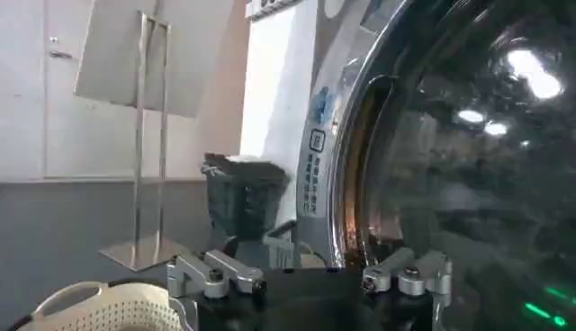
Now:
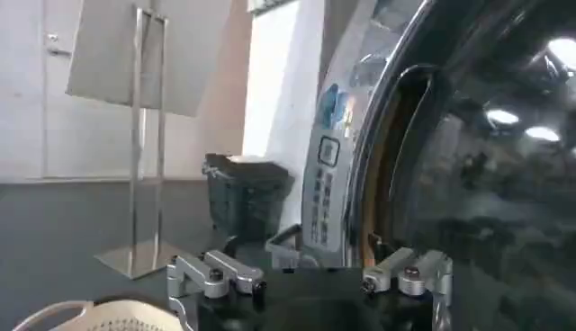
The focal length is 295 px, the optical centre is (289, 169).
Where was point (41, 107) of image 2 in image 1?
[43, 108]
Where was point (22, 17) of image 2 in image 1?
[24, 20]
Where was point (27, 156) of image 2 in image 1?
[28, 155]
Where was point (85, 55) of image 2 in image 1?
[93, 59]
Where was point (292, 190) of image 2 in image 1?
[287, 188]
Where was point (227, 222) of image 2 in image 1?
[226, 220]
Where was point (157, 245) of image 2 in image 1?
[159, 240]
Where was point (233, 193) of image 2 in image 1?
[232, 192]
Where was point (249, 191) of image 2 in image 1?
[247, 189]
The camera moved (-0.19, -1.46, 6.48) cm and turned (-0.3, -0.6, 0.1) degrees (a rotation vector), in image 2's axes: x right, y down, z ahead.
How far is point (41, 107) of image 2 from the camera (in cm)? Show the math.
In image 1: (43, 108)
Lens distortion: small
Without the rotation = (43, 108) rotated by (0.3, 0.6, -0.1) degrees = (48, 107)
Shift in x = 48 - 41 = 7 px, too small to triangulate
Depth ≈ 241.4 cm
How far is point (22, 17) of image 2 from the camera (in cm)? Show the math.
In image 1: (24, 20)
Lens distortion: small
Without the rotation = (24, 20) rotated by (0.3, 0.6, -0.1) degrees = (29, 20)
Shift in x = 29 - 22 = 7 px, too small to triangulate
Depth ≈ 226.2 cm
